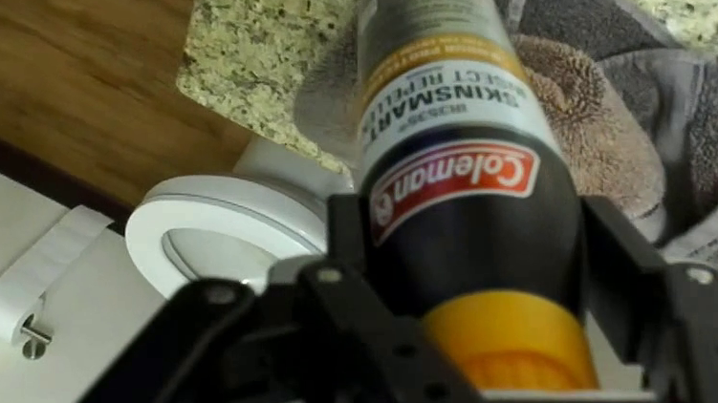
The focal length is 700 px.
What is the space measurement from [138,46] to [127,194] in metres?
0.474

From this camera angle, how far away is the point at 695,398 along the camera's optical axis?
9.0cm

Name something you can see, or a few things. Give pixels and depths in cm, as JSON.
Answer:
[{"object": "bottle", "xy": [446, 66], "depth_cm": 17.1}]

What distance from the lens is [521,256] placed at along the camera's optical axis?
0.133m

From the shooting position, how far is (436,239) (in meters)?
0.136

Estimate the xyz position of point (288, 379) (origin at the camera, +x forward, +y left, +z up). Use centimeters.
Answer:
(11.9, 1.2, -3.0)

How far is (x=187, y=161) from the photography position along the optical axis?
5.809 ft

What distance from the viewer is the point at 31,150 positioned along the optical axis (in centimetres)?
190.7

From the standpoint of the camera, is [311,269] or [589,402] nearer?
[589,402]

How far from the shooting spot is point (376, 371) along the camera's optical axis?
0.306 feet

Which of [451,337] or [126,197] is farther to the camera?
[126,197]

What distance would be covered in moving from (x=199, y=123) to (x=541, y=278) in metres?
1.624

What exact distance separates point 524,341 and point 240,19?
1.430 feet

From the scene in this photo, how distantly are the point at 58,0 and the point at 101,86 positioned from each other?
0.225 meters

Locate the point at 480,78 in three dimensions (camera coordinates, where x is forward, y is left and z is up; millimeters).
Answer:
(166, -29, 29)

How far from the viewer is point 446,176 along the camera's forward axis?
0.144 meters

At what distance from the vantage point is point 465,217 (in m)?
0.137

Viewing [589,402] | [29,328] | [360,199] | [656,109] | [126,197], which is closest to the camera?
[589,402]
